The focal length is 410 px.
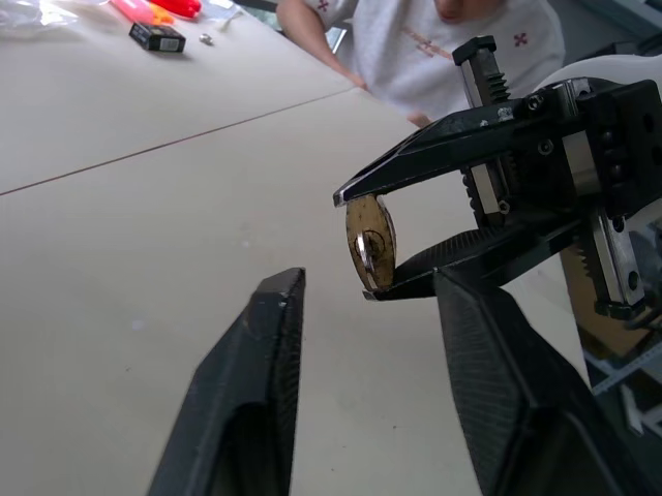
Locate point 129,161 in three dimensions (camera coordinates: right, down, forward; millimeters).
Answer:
(-137, -60, 276)

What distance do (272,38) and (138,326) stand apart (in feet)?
2.03

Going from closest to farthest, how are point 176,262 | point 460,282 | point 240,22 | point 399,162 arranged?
point 460,282 → point 399,162 → point 176,262 → point 240,22

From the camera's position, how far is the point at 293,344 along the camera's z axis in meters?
0.08

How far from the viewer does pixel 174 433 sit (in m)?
0.06

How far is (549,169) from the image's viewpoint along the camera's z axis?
131 millimetres

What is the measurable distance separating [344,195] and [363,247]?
0.02 m

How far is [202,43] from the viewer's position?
489 millimetres

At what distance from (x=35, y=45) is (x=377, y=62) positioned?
66.2 cm

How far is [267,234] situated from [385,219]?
185mm

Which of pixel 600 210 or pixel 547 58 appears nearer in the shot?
pixel 600 210

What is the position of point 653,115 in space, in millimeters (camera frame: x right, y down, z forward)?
(96, -40, 119)

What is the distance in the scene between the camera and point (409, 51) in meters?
0.83

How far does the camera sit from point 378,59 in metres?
0.84

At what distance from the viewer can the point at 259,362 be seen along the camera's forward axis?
2.54 inches

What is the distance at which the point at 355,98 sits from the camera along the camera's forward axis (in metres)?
0.67

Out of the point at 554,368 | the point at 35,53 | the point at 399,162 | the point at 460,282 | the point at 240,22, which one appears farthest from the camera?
the point at 240,22

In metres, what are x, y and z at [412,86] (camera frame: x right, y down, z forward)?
(0.169, -0.341, 0.843)

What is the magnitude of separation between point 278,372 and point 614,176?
11.5 cm

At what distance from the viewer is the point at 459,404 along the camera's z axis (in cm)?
8.1

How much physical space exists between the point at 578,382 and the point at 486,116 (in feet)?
0.28

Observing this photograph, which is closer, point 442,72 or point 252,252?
point 252,252
